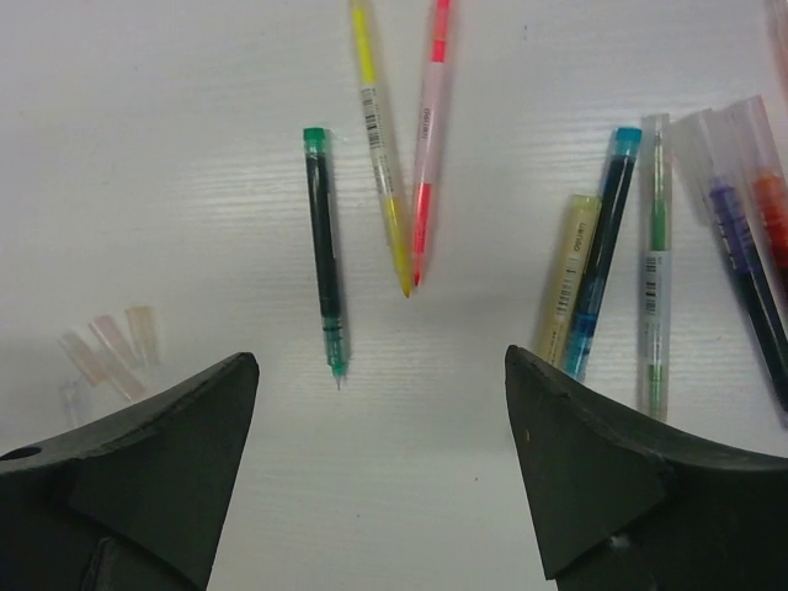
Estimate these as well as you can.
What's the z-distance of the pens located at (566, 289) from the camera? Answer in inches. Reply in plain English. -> Roughly 7.9 in from the viewpoint.
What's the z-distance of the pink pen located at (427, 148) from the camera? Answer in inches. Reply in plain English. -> Roughly 8.0 in from the viewpoint.
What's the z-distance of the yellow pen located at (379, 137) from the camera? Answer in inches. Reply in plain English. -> Roughly 8.2 in from the viewpoint.
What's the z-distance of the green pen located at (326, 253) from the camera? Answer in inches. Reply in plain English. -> Roughly 8.7 in from the viewpoint.
